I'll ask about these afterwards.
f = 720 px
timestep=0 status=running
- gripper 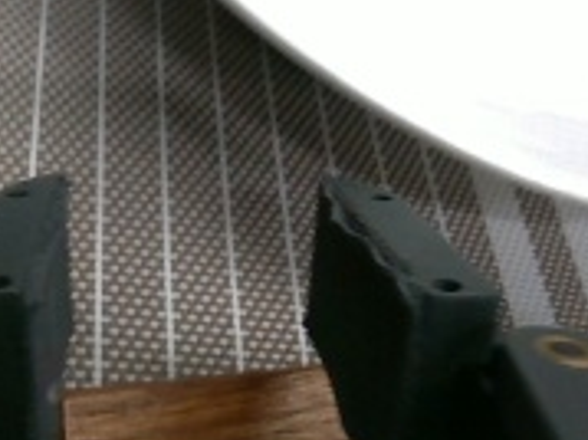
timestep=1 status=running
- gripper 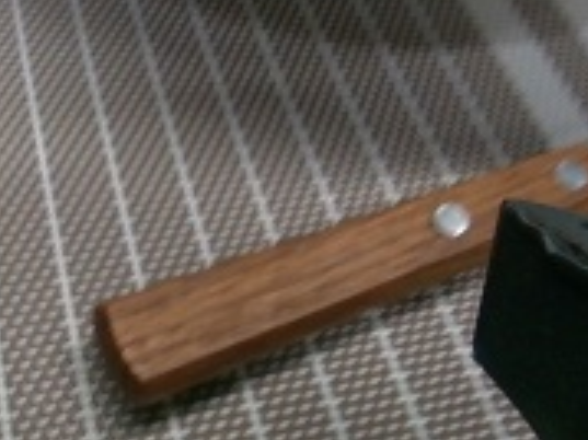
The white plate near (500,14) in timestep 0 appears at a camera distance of 210mm.
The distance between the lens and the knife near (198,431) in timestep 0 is 102mm.
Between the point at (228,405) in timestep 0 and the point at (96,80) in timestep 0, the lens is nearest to the point at (228,405) in timestep 0.
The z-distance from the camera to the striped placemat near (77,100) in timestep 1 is 138mm.
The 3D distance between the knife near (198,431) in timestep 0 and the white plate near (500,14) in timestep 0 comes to 155mm.
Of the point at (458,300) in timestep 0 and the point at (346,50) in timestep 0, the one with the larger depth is the point at (346,50) in timestep 0.
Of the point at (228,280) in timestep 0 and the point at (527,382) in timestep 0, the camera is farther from the point at (228,280) in timestep 0.
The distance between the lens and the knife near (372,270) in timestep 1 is 118mm.
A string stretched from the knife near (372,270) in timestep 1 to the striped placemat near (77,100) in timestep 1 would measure 67mm.
